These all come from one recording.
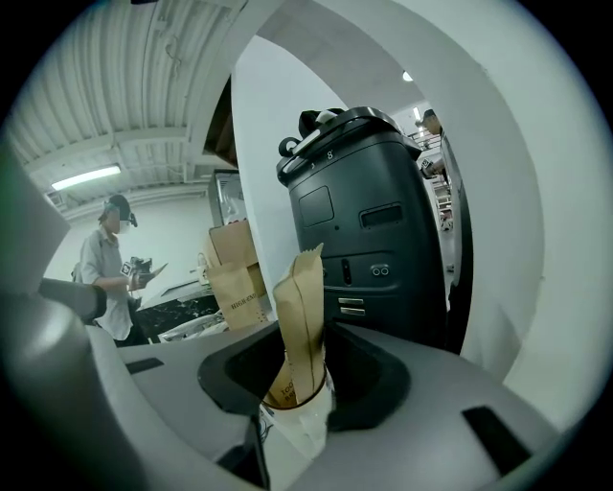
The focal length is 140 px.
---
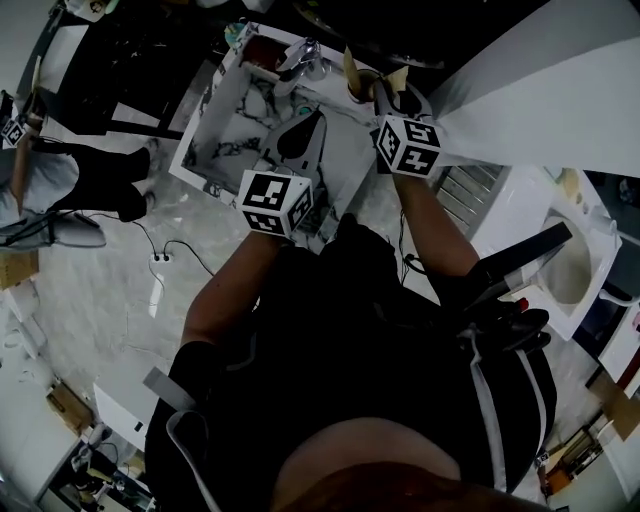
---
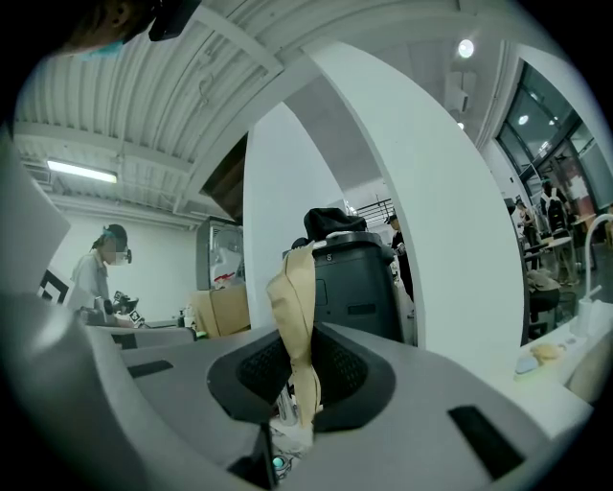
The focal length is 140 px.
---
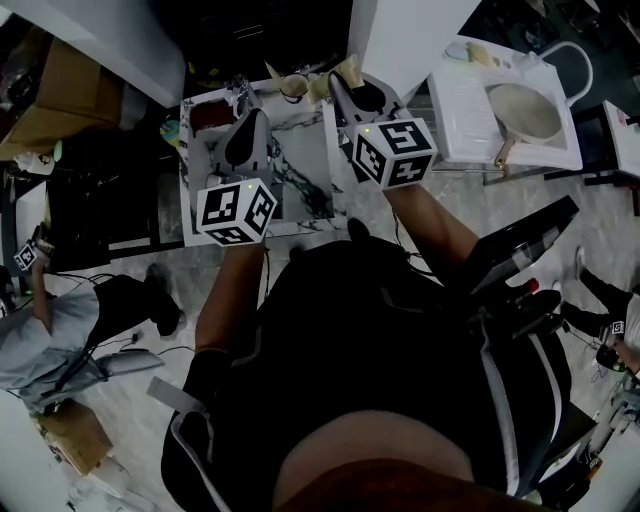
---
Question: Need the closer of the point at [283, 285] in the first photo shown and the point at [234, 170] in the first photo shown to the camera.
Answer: The point at [283, 285] in the first photo shown

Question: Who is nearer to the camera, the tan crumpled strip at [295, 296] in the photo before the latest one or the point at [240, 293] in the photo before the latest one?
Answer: The tan crumpled strip at [295, 296] in the photo before the latest one

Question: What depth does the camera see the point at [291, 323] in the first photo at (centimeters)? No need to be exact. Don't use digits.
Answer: Eight centimetres

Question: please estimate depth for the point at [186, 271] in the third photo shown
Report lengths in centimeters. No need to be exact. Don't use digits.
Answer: Two hundred forty centimetres

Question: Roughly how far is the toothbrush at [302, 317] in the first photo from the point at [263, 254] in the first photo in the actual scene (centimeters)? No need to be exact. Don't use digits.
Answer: Sixty-six centimetres

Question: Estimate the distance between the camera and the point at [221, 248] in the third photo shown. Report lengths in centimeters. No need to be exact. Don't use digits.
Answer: One hundred forty-nine centimetres

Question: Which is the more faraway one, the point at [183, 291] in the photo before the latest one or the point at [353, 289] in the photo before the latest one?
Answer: The point at [183, 291] in the photo before the latest one

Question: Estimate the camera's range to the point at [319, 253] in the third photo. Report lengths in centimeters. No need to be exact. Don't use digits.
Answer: Sixty-eight centimetres

